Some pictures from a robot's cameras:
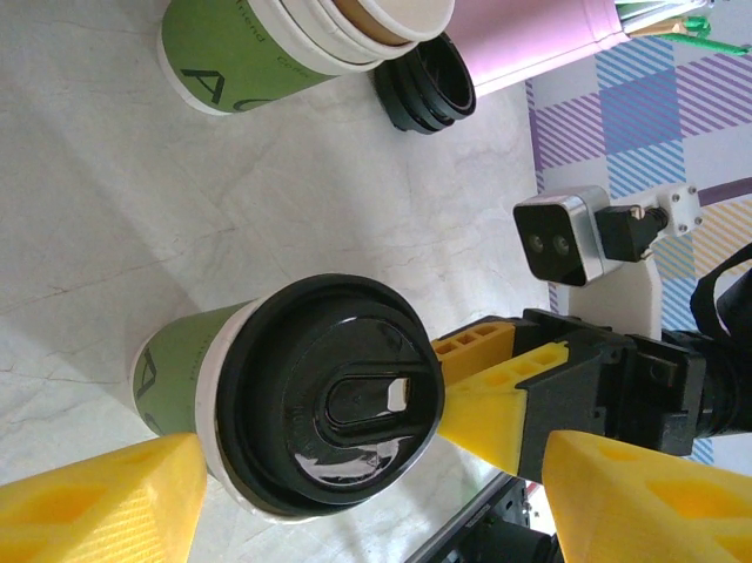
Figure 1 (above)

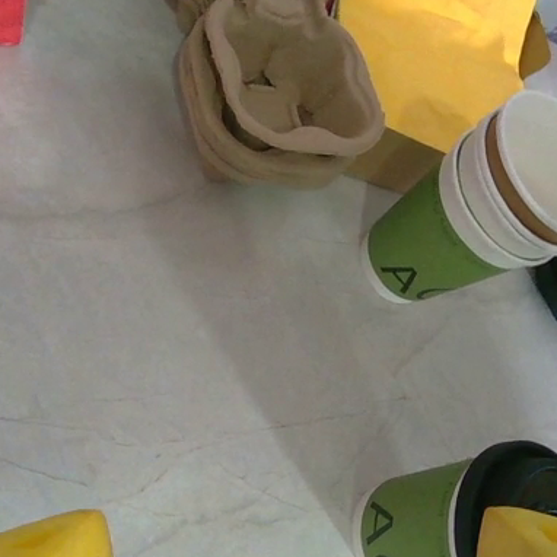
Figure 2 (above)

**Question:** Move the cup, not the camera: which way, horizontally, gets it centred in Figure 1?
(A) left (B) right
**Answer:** (B) right

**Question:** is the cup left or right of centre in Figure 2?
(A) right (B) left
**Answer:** (A) right

